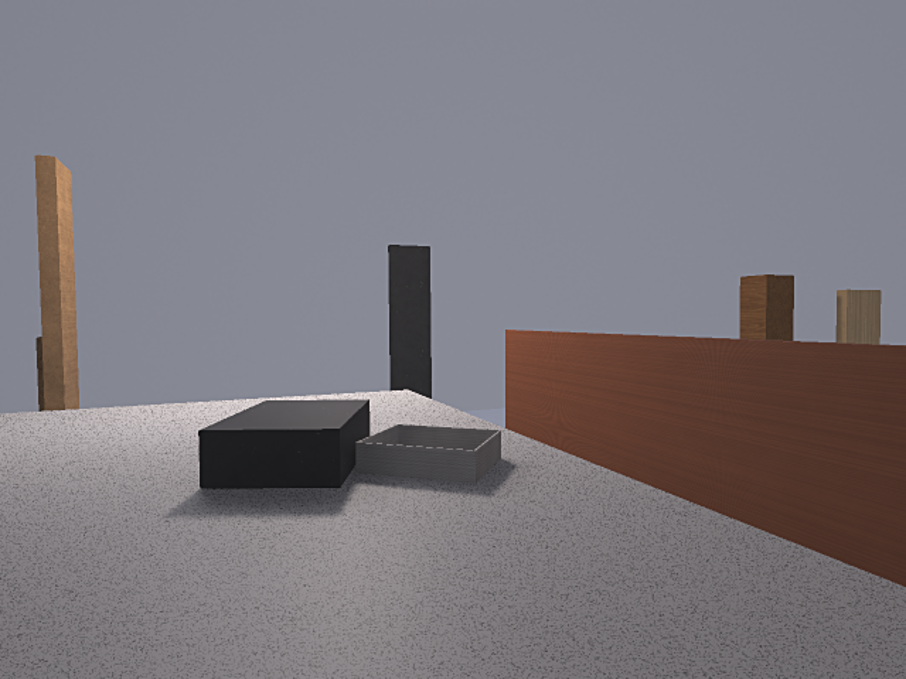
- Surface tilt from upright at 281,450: 0°
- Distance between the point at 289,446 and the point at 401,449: 14cm
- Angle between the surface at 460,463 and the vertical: 0°
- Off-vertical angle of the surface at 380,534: 90°
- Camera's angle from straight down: 88°
